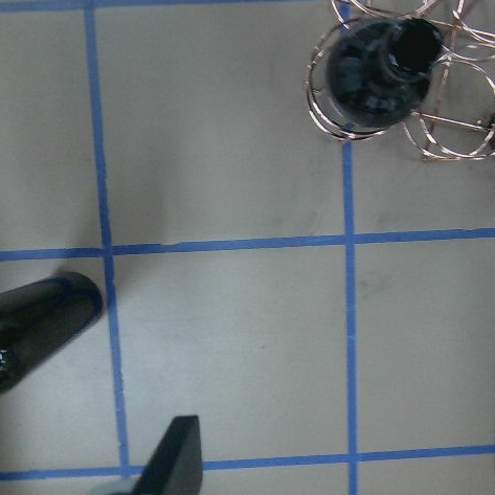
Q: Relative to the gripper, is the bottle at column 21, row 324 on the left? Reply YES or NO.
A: YES
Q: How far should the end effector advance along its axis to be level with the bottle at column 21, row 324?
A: 19.4 cm
